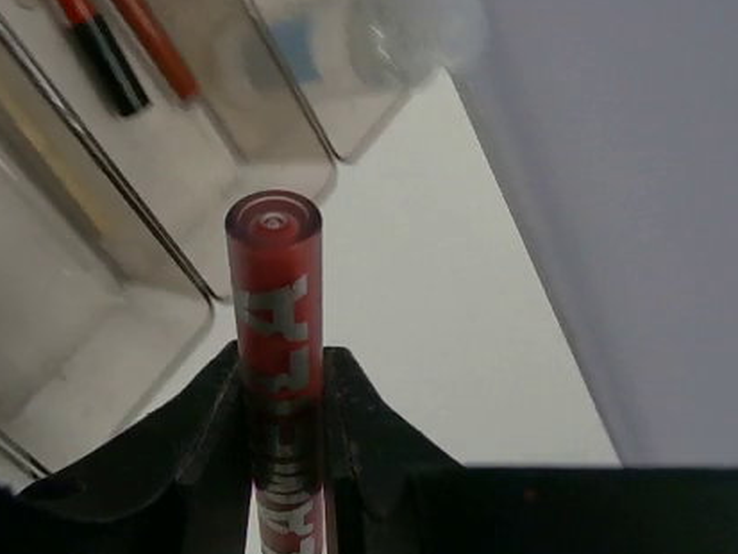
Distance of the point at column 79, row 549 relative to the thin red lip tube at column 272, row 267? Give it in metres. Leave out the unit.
0.058

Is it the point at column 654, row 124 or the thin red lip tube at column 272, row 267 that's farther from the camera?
point at column 654, row 124

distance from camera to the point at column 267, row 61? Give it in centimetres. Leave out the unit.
26.1

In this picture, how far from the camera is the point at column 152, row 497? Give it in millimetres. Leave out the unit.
65

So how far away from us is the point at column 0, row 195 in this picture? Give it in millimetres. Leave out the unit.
241

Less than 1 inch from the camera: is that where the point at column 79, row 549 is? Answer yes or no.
no

